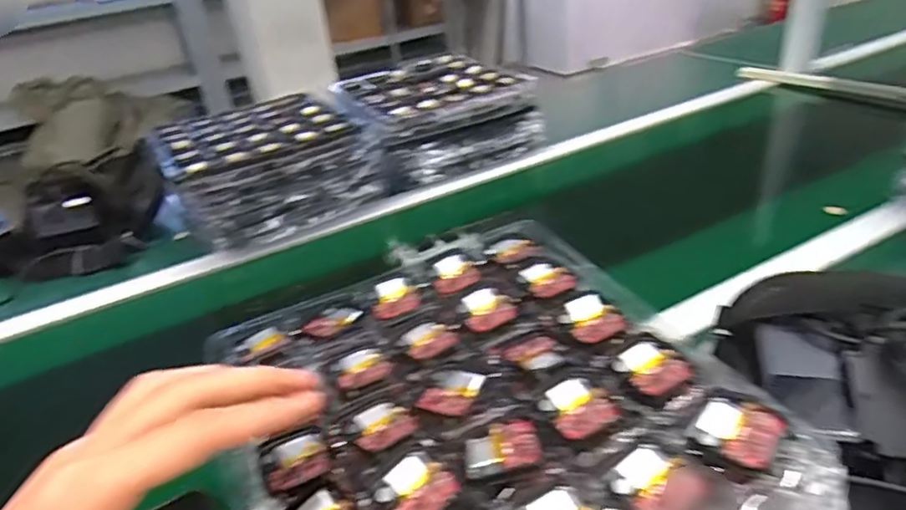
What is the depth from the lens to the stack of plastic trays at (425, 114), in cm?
103.6
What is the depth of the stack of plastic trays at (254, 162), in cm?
93.0
